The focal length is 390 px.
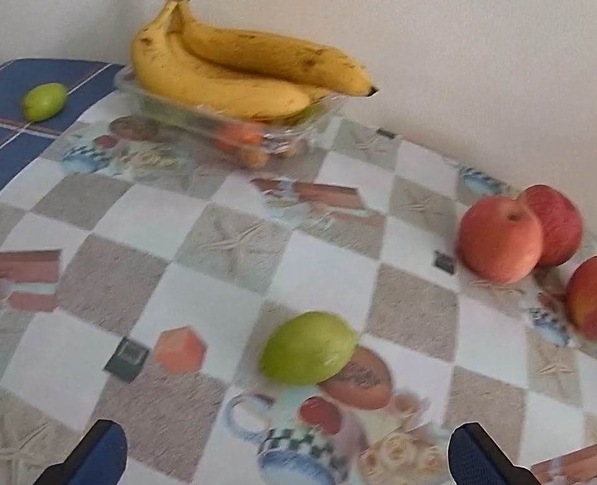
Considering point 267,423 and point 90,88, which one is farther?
point 90,88

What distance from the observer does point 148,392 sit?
195 mm

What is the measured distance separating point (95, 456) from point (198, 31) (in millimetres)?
342

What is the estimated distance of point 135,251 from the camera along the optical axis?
9.90 inches

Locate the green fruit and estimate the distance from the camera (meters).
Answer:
[308, 348], 0.197 meters

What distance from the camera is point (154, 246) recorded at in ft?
0.844

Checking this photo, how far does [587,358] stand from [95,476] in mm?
377

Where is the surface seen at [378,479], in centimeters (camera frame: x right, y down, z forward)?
(4.8, 13.3, 18.9)

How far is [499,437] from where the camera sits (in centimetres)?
21.4

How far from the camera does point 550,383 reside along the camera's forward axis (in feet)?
0.806

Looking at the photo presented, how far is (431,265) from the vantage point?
0.980 ft

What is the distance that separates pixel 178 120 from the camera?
11.85 inches

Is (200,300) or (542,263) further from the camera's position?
(542,263)

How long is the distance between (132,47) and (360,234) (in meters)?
0.263

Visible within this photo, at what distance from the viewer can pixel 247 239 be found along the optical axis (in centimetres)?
27.6

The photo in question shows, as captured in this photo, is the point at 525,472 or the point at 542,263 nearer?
the point at 525,472

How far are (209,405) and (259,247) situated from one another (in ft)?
0.383

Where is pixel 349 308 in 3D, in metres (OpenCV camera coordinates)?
(0.034, 0.044, 0.256)
